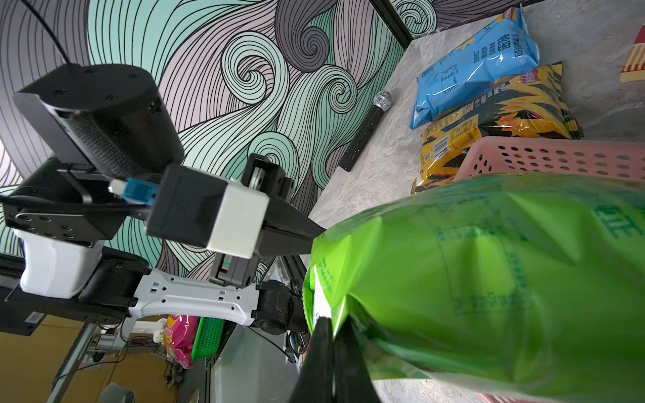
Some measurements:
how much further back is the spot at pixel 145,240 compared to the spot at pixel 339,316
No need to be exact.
55 centimeters
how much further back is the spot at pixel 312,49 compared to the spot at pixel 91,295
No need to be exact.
30 centimeters
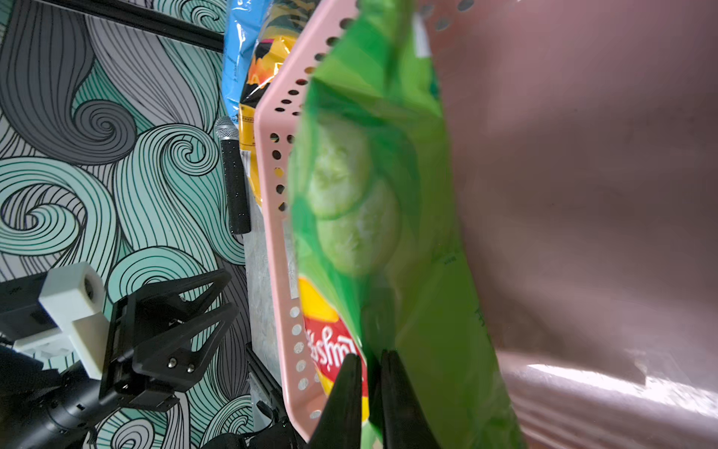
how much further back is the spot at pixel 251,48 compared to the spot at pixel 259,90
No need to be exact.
9 centimeters
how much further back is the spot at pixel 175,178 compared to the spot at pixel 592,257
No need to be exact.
47 centimeters
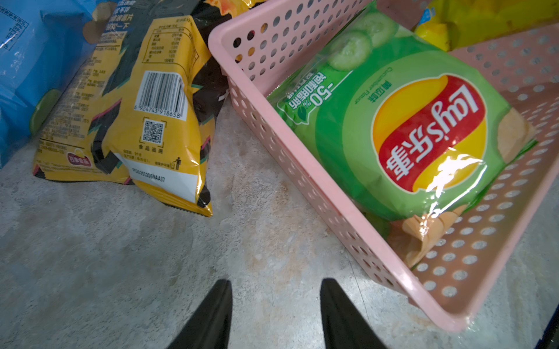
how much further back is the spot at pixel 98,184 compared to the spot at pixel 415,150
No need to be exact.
4 centimeters
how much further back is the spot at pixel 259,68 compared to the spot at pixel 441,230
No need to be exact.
5 centimeters
